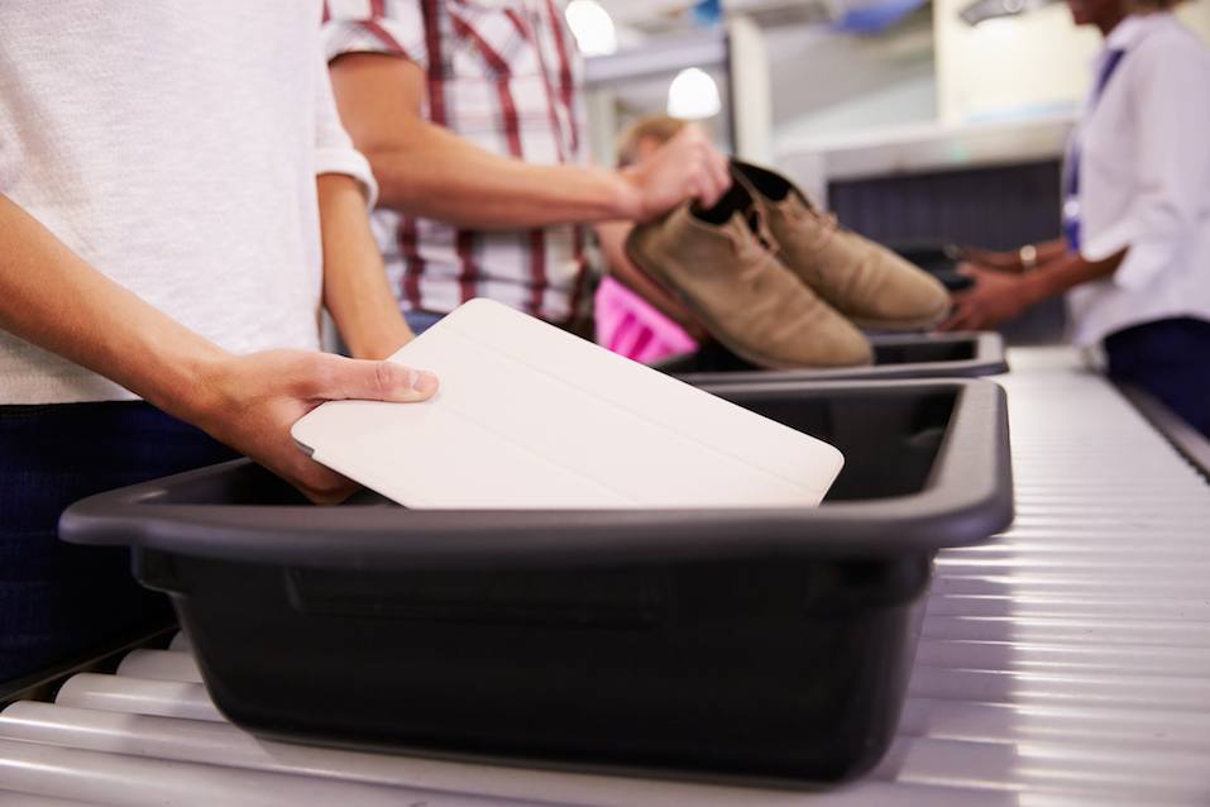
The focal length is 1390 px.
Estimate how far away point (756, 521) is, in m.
0.494
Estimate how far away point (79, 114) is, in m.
0.709
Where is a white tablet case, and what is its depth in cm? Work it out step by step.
Pixel: (558, 429)
Endpoints: (304, 418), (842, 459)
Apparent size = sqrt((842 - 304)^2 + (459 - 418)^2) = 540 px
Real size ≈ 24.1 cm
Depth = focal length * real size / apparent size = 1390 * 24.1 / 540 = 62.0 cm
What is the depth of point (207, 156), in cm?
76.2
